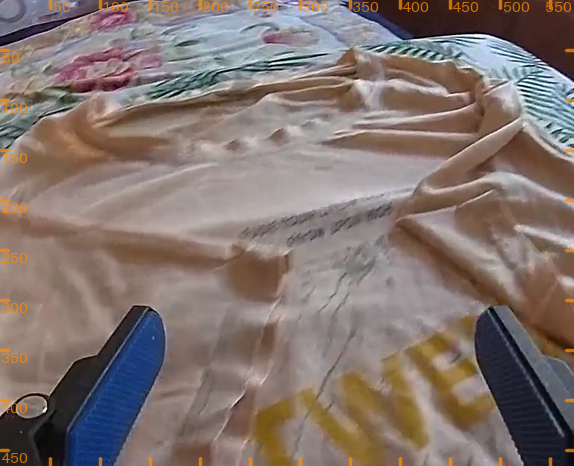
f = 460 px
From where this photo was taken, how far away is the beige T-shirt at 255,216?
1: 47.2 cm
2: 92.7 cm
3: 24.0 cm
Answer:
3
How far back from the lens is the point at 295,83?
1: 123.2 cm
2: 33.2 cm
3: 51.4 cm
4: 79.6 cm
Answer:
2
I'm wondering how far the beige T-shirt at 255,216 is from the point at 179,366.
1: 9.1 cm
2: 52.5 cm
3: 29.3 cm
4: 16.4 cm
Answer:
1
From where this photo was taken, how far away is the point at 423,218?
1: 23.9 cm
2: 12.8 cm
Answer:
1
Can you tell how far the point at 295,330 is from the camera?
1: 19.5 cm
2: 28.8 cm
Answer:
1
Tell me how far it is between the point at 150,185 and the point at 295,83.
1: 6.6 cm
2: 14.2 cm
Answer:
2
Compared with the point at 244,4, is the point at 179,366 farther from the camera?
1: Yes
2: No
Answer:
2
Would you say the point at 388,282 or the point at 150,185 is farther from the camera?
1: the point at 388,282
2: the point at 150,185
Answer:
2
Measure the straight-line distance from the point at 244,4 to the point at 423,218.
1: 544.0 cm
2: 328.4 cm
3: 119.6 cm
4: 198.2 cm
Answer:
3
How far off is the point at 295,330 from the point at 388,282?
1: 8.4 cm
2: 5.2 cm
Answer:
2
